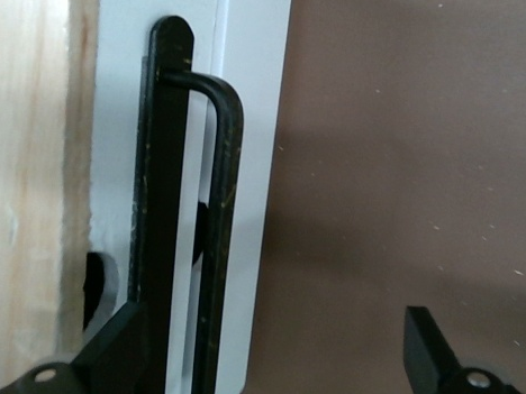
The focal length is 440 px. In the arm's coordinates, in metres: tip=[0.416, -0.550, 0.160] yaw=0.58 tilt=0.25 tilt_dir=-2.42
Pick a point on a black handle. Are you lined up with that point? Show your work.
Black handle: pixel (170, 76)
Going straight down, the gripper lands at: (347, 221)
Gap right in the picture ≈ -0.043 m
Gap up in the picture ≈ 0.097 m
Picture right, in the arm's axes = (cos(yaw), sin(yaw)) = (cos(0.58), sin(0.58)) = (0.836, 0.548)
Picture up, in the arm's axes = (-sin(yaw), cos(yaw)) = (-0.548, 0.836)
Move = gap right × picture right + gap up × picture up = -0.043 × (0.836, 0.548) + 0.097 × (-0.548, 0.836) = (-0.089, 0.058) m
New position = tip + move = (0.416, -0.550) + (-0.089, 0.058) = (0.327, -0.492) m
Distance to move = √((-0.089)² + 0.058²) = 0.106 m
Lined up (within 0.02 m)? 0.106 ≥ 0.02, so no
